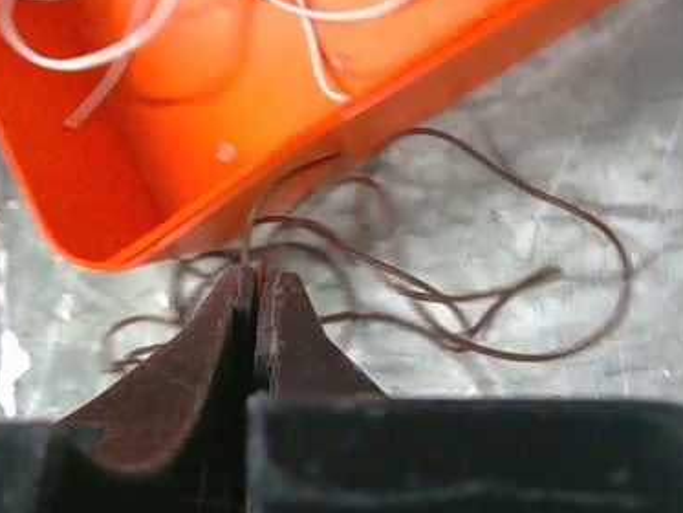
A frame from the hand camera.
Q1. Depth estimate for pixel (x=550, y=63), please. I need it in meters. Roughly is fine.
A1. roughly 0.22 m

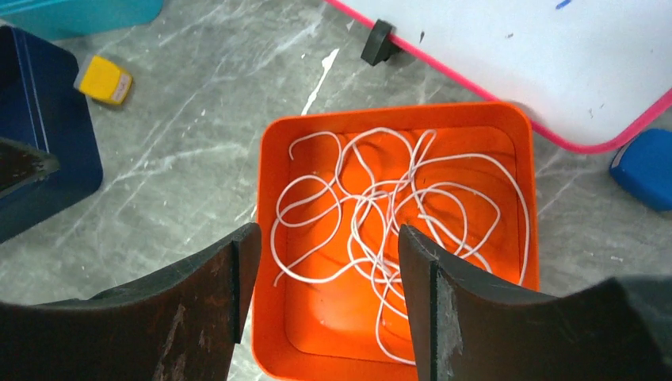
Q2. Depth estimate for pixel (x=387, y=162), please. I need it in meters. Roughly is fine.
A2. roughly 0.28 m

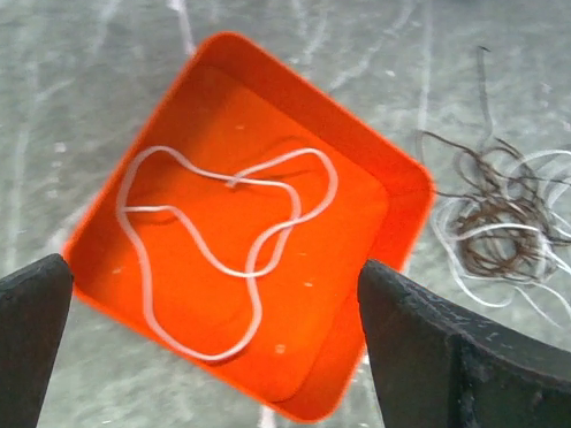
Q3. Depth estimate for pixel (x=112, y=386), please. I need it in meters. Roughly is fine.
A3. roughly 0.31 m

